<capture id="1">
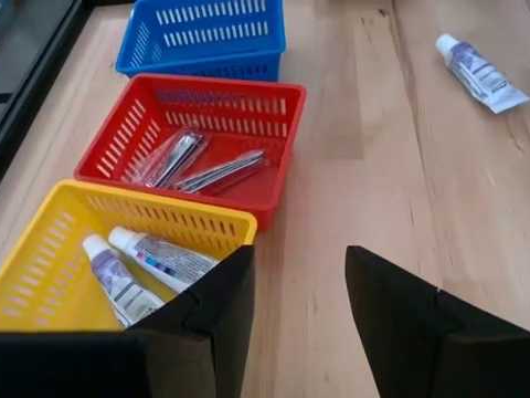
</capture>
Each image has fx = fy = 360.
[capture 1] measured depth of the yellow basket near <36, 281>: 24.5 cm
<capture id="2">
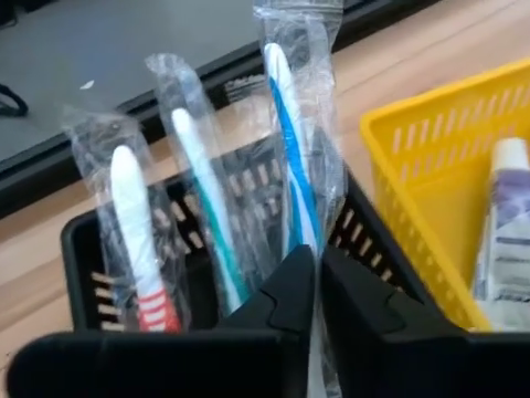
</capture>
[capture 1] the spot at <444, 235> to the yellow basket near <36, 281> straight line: 29.0 cm
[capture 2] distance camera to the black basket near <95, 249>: 14.5 cm
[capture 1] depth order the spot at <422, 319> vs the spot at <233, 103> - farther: the spot at <233, 103>
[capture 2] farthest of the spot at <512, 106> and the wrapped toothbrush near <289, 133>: the spot at <512, 106>
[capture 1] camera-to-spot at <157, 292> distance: 25.8 cm
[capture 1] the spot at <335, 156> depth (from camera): 30.8 cm
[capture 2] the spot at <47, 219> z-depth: 20.9 cm
